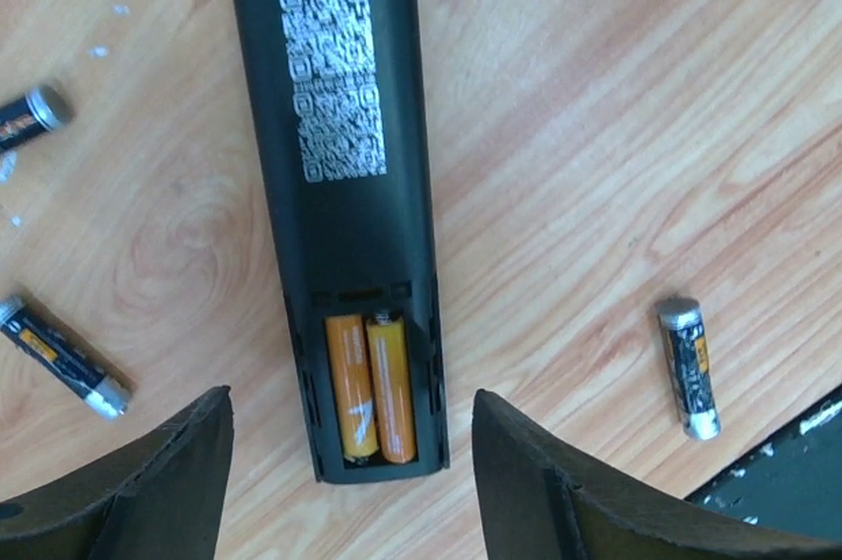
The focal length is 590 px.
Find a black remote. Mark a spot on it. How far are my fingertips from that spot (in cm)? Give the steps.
Where the fingertips would meet: at (351, 400), depth ≈ 14.9 cm
Black remote: at (347, 204), depth ≈ 13.6 cm
Ahead = object depth - fingertip depth = 13.6 - 14.9 = -1.3 cm
Right of the fingertips ≈ -0.1 cm
Down from the fingertips ≈ -4.7 cm
Total distance = sqrt(ahead^2 + right^2 + down^2) = sqrt((-1.3)^2 + (-0.1)^2 + (-4.7)^2) = 4.9 cm
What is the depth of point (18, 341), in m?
0.154
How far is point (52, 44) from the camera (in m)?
0.137
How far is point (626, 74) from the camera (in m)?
0.141
